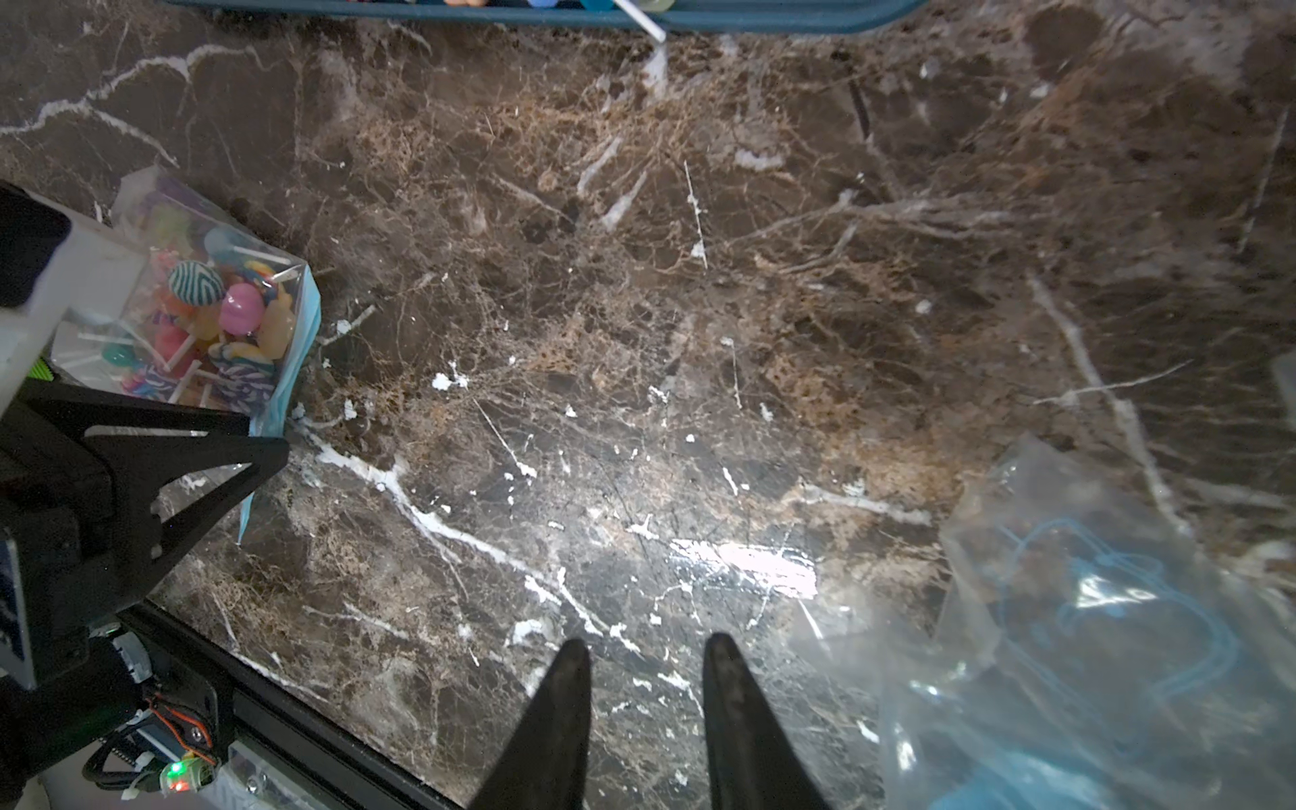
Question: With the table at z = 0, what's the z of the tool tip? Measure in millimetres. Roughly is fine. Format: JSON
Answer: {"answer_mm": 83}

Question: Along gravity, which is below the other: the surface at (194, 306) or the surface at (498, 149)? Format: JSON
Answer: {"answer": "surface at (498, 149)"}

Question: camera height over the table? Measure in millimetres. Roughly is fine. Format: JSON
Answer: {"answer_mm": 163}

